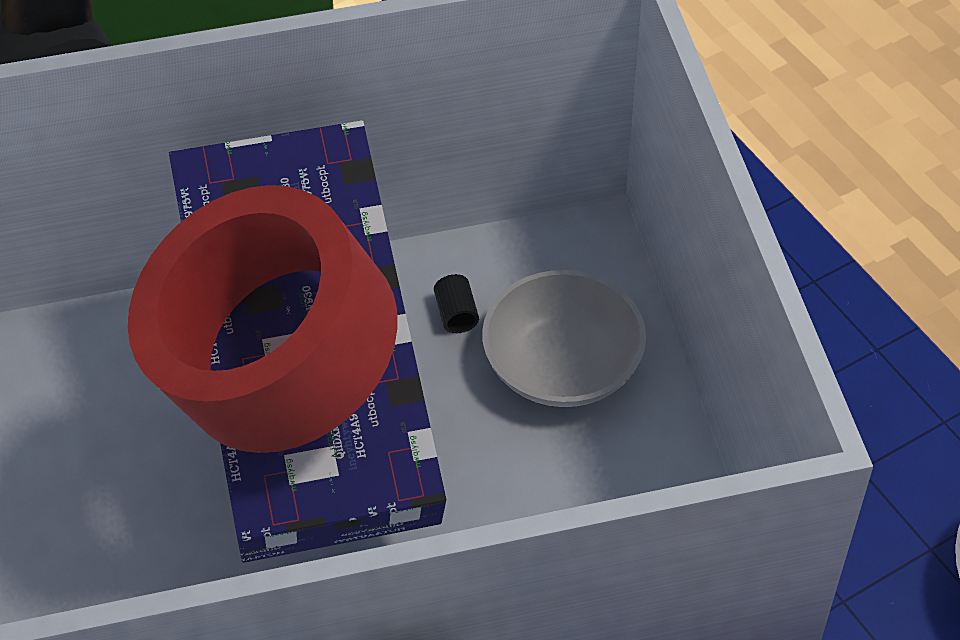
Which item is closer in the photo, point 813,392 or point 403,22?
point 813,392

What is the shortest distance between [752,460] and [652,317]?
0.135 m

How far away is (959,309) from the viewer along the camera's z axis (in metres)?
1.905

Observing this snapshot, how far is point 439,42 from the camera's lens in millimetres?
887

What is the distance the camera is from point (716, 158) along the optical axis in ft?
2.677

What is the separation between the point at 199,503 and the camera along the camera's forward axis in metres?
0.899

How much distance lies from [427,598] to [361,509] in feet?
0.314

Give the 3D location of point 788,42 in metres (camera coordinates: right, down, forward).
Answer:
(0.361, -0.325, 2.143)

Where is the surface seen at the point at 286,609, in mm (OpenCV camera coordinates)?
(-73, 110, 695)

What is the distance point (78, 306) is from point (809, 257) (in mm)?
393

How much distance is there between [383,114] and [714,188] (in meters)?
0.184

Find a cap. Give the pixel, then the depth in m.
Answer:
(456, 303), 0.947 m

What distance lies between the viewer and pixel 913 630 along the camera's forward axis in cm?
85.6

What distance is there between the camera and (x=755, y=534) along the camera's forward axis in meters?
0.733

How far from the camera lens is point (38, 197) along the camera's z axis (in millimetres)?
909

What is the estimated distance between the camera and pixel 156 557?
2.890ft

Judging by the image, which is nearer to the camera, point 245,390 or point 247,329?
point 245,390

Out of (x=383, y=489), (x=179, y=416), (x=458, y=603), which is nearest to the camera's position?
(x=458, y=603)
